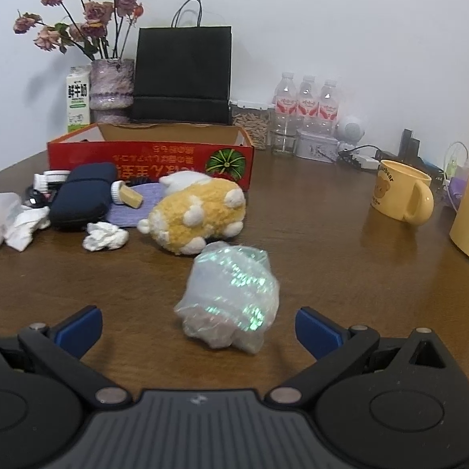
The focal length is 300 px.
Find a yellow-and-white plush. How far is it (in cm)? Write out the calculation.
Pixel: (209, 208)
Opposite edges: (153, 238), (244, 195)
Apparent size = sqrt((244 - 153)^2 + (238 - 195)^2) = 101 px
Physical size: about 9.7 cm
Distance = focal length * physical size / apparent size = 300 * 9.7 / 101 = 28.8 cm
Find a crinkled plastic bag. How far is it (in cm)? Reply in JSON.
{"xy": [229, 303], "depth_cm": 16.0}
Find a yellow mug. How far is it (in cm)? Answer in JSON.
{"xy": [402, 196], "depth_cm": 37.8}
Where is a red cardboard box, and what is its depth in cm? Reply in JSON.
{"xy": [153, 151], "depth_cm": 42.1}
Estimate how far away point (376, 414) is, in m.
0.04
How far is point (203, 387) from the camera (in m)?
0.16
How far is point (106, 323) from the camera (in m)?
0.20
